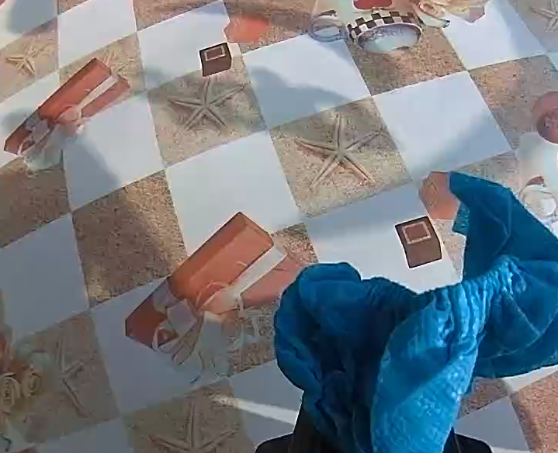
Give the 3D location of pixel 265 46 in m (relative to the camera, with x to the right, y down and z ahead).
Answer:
(-0.013, -0.121, 0.305)

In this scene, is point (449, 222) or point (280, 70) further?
point (280, 70)

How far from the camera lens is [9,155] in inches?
12.12

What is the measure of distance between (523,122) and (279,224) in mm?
164

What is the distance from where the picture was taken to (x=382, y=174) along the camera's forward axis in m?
0.265

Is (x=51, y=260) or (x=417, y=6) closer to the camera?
(x=51, y=260)

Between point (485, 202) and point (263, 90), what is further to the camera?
point (263, 90)

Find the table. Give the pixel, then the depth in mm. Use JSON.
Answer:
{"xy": [244, 186], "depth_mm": 273}

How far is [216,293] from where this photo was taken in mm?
255

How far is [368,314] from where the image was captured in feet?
0.317

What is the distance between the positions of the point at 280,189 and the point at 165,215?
0.069 metres

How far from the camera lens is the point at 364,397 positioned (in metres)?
0.092

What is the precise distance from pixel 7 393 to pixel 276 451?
24.4 cm

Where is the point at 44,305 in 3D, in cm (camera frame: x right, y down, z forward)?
(-14.7, 4.3, 26.7)

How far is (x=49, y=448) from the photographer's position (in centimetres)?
23.8

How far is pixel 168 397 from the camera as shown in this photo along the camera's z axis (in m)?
0.240

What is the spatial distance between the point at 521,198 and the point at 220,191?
0.570ft

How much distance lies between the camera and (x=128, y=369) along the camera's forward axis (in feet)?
0.812
